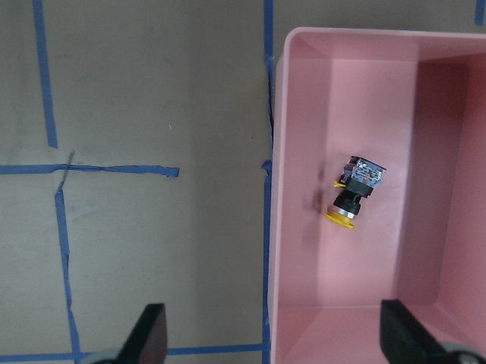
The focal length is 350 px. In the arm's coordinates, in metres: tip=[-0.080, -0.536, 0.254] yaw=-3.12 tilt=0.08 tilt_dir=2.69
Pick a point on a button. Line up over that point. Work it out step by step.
Button: pixel (355, 194)
Spot straight below the gripper: (241, 203)
Offset right in the picture ~ 0.123 m
Offset up in the picture ~ 0.011 m
Picture right, in the arm's axes = (cos(yaw), sin(yaw)) = (cos(-3.12), sin(-3.12)) = (-1.000, -0.022)
Picture up, in the arm's axes = (-sin(yaw), cos(yaw)) = (0.022, -1.000)
Move = offset right * picture right + offset up * picture up = 0.123 * (-1.000, -0.022) + 0.011 * (0.022, -1.000) = (-0.123, -0.014) m
New position = tip + move = (-0.080, -0.536) + (-0.123, -0.014) = (-0.203, -0.550) m
Distance to move = sqrt((-0.123)**2 + (-0.014)**2) = 0.124 m
Lined up to begin with (within 0.02 m)? 0.124 >= 0.02, so no
